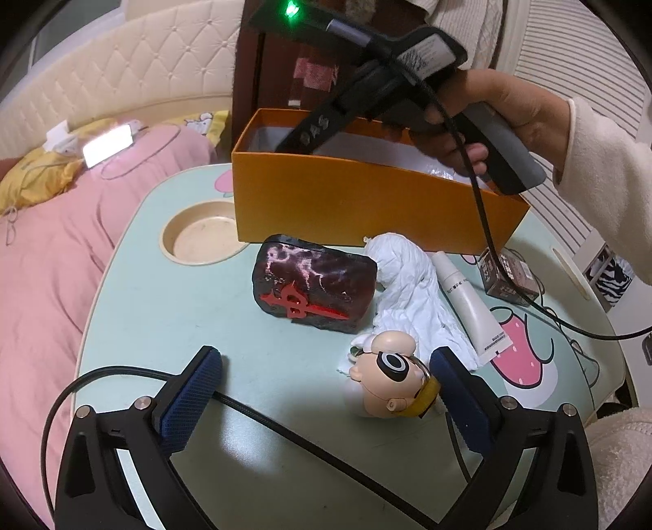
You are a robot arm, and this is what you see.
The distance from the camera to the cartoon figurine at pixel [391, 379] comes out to 8.2 cm.
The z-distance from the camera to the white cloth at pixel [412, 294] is 13.3 cm.
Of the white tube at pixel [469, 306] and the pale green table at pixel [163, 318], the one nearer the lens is the pale green table.
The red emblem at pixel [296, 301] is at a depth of 11.5 cm.
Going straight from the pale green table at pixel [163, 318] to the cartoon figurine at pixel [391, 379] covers 11.8 cm.
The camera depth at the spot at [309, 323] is 12.9 cm.
